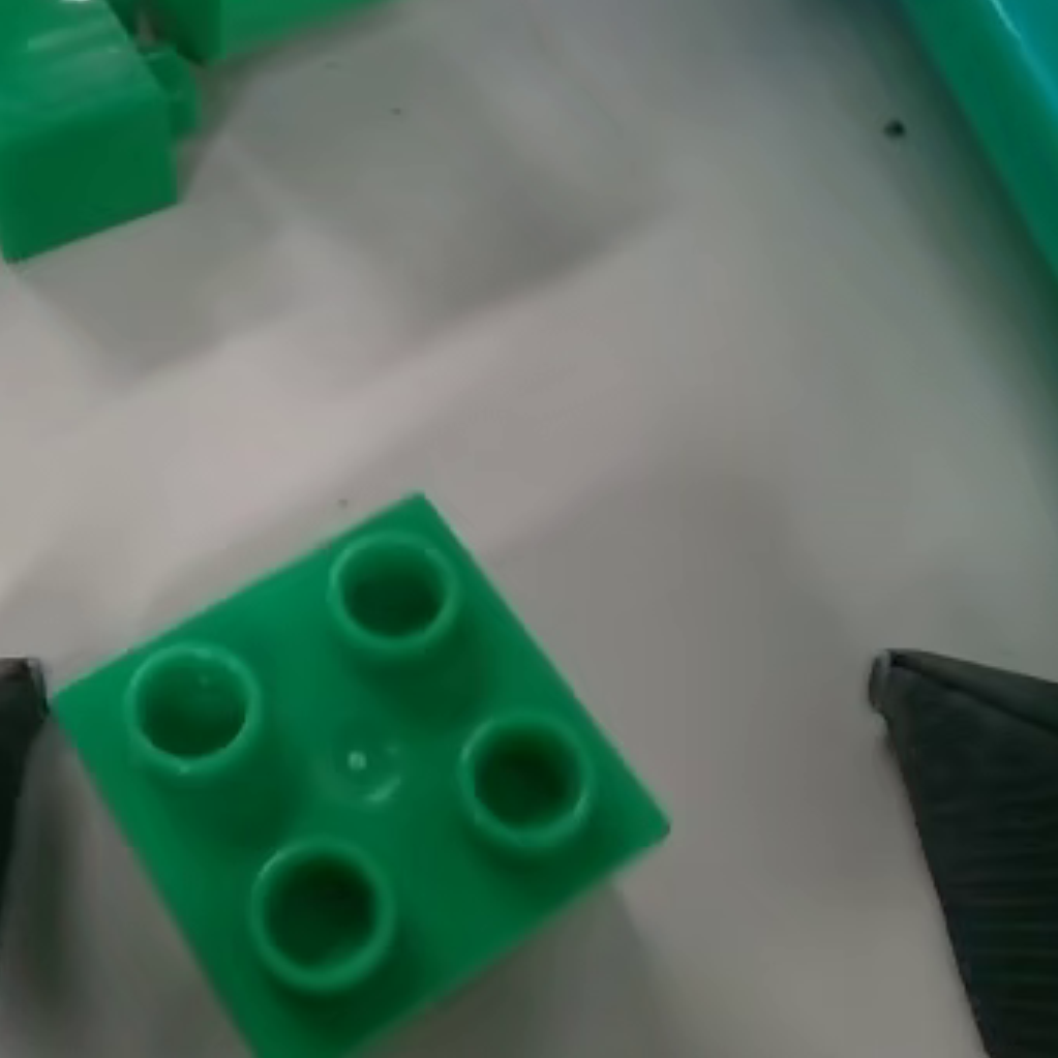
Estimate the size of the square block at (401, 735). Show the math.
Actual span: about 3.1 cm
Endpoints: (165, 907), (535, 639)
Span in pixels = sqrt((535 - 165)^2 + (907 - 639)^2) = 457 px
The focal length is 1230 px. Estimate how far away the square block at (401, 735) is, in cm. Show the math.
Distance = focal length * actual span / span in pixels = 1230 * 3.1 / 457 = 8.3 cm
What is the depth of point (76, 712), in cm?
8.4
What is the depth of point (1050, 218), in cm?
10.0
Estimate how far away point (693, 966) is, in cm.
9.7
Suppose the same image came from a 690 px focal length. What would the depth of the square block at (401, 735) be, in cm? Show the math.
Distance = focal length * actual span / span in pixels = 690 * 3.1 / 457 = 4.7 cm
